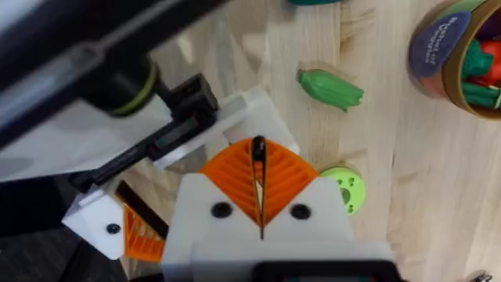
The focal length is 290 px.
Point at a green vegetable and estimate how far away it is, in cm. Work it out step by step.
Pixel: (324, 86)
Edge pixels: (298, 73), (358, 104)
Span in the image = √((358 - 298)² + (104 - 73)²) = 68 px
True span ≈ 8.9 cm
Depth = focal length · true span / span in the image = 290 · 8.9 / 68 = 38.0 cm
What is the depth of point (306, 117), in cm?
40.0
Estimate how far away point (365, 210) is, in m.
0.484
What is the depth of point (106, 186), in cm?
20.9
